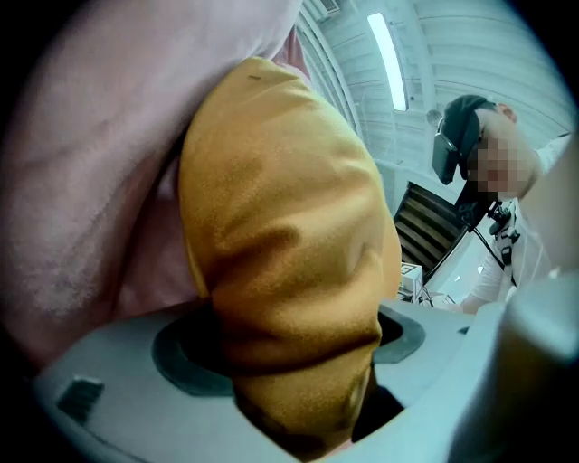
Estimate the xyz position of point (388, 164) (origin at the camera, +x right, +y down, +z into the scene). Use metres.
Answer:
(1.738, -1.246, 2.018)

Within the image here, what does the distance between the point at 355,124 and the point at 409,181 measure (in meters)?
1.37

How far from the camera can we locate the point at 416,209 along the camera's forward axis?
6.635 feet

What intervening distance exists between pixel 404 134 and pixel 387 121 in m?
0.35

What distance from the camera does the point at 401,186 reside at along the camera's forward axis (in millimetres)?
2164

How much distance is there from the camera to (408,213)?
2252 millimetres

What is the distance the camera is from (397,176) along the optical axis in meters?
2.08

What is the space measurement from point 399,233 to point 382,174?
4.326 feet

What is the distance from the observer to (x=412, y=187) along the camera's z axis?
1948mm

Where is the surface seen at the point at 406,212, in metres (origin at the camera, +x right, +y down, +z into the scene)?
(2.313, -0.408, 2.283)

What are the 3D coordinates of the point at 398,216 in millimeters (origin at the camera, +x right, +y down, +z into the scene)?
(2223, -347, 2436)

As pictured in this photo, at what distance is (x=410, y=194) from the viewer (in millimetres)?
2082

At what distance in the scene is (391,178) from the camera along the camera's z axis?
2296 millimetres

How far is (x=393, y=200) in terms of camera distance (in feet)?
8.63

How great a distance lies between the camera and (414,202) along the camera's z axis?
2072mm
